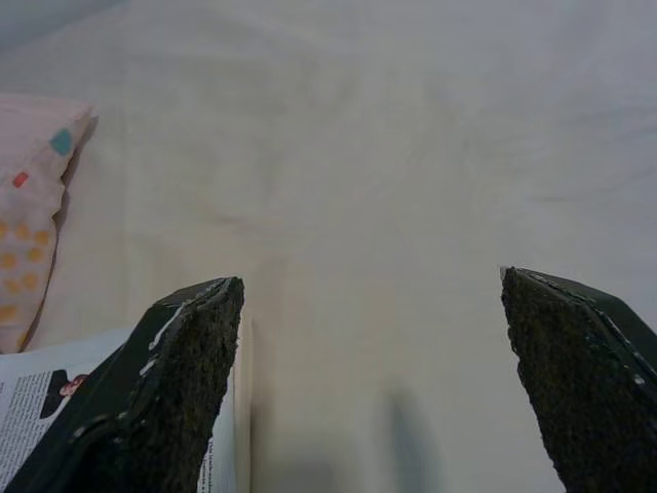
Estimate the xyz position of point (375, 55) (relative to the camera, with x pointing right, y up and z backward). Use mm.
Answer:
(39, 174, -375)

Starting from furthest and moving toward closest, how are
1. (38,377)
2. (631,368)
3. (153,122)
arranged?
(153,122) → (38,377) → (631,368)

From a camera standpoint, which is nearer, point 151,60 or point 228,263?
point 228,263

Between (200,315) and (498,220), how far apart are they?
20.9cm

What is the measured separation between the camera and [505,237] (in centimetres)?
23.8

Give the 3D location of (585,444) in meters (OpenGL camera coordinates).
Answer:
(0.043, -0.033, -0.071)

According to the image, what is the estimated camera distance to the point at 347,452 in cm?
20.3

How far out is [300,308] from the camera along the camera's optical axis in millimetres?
254

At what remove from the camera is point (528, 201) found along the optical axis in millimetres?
247

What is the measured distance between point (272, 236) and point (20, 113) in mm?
294

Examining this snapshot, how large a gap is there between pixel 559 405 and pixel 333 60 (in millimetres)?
377

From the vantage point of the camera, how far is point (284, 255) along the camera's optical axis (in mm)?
280

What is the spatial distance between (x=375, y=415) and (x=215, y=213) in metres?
0.195

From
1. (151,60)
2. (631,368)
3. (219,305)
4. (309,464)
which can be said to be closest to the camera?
(631,368)

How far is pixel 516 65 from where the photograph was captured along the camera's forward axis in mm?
314

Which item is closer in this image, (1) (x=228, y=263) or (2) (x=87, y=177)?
(1) (x=228, y=263)

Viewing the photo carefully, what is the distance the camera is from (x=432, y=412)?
0.656 ft

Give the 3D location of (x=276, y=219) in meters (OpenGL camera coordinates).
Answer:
(-0.039, 0.021, -0.301)

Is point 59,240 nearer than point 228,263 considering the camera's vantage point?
No

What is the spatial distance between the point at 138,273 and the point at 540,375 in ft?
0.966

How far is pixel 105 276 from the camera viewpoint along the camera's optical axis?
1.062ft

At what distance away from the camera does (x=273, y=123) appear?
0.365 m

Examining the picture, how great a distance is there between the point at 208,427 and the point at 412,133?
268 mm
